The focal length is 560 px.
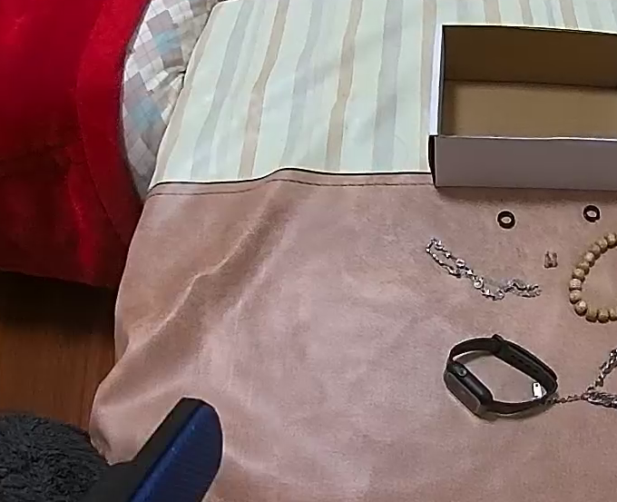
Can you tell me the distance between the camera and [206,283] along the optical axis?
0.430 m

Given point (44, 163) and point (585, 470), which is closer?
point (585, 470)

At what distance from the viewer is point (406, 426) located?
0.362m

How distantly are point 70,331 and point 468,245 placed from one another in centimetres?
83.6

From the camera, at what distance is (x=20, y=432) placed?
0.347 meters

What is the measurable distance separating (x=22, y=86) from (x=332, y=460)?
1.617 feet

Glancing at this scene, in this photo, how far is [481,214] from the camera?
0.416 meters

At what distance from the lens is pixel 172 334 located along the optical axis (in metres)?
0.416

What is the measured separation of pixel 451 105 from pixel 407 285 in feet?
0.564

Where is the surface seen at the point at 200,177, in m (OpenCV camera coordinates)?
(-0.097, -0.064, 0.487)

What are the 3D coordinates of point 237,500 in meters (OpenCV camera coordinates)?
(-0.057, 0.172, 0.362)

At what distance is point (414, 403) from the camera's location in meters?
0.367

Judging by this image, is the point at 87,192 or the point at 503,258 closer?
the point at 503,258

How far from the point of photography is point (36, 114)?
0.538 metres

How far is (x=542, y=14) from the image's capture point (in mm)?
495

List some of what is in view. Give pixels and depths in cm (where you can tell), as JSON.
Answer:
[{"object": "thin silver bracelet", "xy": [477, 270]}, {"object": "wooden bead bracelet", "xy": [616, 265]}, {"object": "black watch band", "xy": [499, 388]}, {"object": "open white cardboard box", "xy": [547, 159], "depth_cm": 37.7}]

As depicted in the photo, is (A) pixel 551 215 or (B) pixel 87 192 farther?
(B) pixel 87 192

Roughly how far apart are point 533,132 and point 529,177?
5.8cm
